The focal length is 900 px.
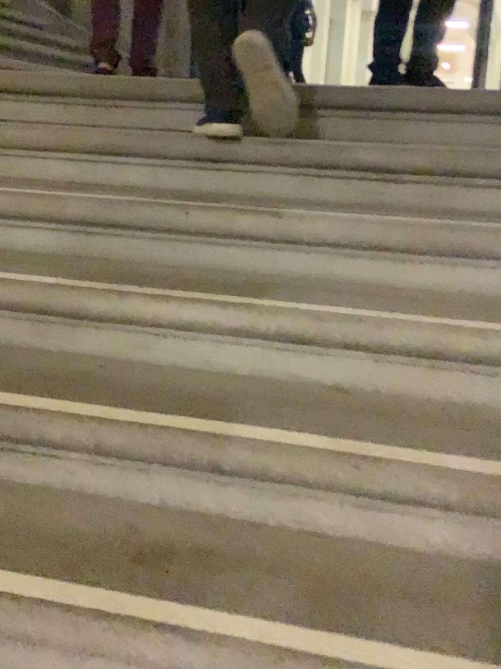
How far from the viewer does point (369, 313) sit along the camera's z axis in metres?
1.79

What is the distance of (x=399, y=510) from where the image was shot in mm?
1494

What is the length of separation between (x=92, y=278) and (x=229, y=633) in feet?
3.08

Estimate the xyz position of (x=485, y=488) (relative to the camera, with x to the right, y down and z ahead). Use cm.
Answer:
(36, 24, 144)

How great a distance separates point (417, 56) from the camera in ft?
11.7

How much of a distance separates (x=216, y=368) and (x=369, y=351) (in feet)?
1.01

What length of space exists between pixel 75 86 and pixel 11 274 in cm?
107

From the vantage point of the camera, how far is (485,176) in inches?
88.0

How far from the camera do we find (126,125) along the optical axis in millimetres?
2612

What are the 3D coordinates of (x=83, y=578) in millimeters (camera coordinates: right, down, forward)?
(-242, 353, 1327)

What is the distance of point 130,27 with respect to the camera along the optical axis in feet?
12.9

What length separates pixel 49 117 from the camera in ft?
8.77

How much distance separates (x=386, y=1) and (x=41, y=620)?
2.87m

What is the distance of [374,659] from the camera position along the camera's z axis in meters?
1.19

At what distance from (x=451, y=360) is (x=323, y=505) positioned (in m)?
0.44

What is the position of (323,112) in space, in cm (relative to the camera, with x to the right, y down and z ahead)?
(20, -62, 249)

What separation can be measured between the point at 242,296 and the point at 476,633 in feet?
2.80

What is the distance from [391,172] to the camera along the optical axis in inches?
90.8
